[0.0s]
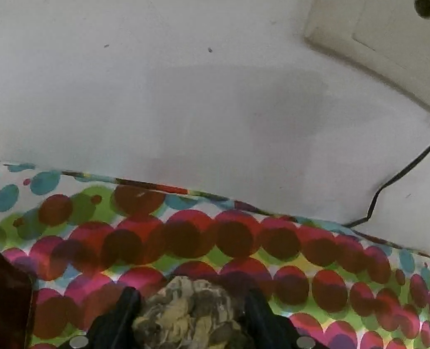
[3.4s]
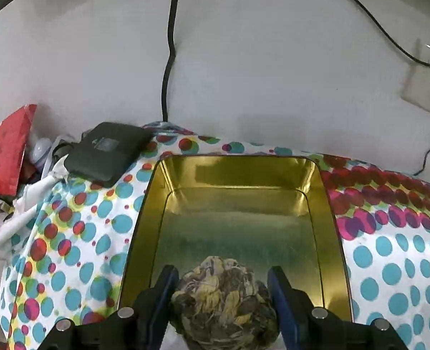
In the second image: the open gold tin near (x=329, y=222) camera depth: 6.0 inches
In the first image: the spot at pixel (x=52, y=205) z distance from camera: 5.8 inches
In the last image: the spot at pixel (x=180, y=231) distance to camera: 8.1 inches
